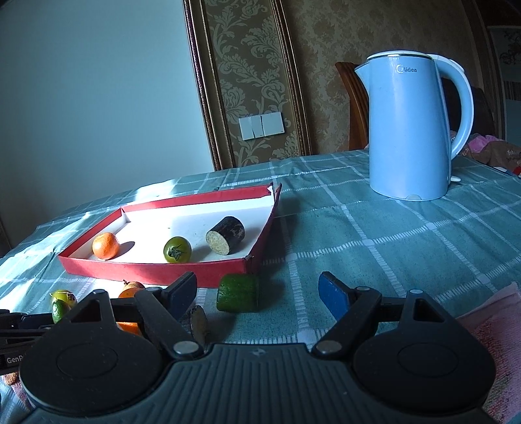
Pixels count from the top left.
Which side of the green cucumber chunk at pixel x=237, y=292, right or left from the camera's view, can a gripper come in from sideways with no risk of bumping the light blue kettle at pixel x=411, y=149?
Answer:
left
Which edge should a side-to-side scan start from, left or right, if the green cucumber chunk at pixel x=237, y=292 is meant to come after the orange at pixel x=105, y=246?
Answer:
left
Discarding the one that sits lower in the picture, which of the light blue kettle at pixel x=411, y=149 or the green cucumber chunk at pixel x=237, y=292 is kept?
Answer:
the light blue kettle
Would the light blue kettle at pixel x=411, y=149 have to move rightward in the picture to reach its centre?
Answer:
no
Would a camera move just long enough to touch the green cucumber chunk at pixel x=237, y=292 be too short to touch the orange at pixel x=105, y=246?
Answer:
yes
